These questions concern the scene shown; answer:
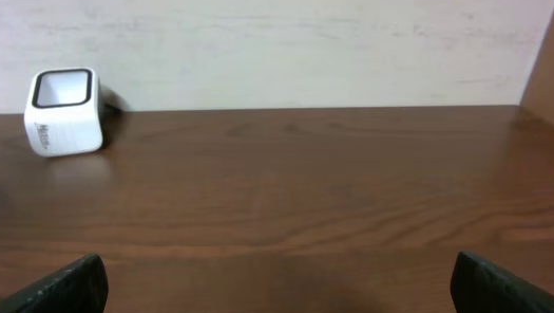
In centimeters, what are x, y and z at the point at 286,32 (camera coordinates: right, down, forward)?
(1.5, -20.1, 55.7)

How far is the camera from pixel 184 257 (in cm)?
31.3

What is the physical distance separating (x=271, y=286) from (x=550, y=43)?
0.647m

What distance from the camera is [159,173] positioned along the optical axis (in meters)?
0.431

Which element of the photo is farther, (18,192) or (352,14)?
(352,14)

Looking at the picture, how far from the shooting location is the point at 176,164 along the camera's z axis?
0.452 metres

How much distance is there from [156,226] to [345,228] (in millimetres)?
194

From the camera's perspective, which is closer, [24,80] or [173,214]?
[173,214]

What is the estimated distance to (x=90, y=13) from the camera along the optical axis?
51.5cm

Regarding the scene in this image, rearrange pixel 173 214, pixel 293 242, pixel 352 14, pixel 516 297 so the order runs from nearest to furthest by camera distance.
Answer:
pixel 516 297 → pixel 293 242 → pixel 173 214 → pixel 352 14

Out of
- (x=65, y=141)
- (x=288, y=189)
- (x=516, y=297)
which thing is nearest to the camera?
(x=516, y=297)

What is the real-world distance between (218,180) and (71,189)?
0.564 feet

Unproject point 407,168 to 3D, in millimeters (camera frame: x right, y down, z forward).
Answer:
(175, 16, 458)

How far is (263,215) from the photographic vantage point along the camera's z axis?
368 millimetres

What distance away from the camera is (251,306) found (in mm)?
270

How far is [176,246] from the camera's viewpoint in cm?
32.5

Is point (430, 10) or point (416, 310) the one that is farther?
point (430, 10)

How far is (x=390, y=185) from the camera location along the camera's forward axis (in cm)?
42.2

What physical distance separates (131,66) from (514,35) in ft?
2.160

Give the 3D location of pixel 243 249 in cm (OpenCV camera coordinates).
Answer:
(-3.2, 8.8, 32.4)

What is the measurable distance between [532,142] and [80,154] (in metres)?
0.672

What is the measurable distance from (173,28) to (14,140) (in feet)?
0.948

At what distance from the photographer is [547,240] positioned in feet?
1.126
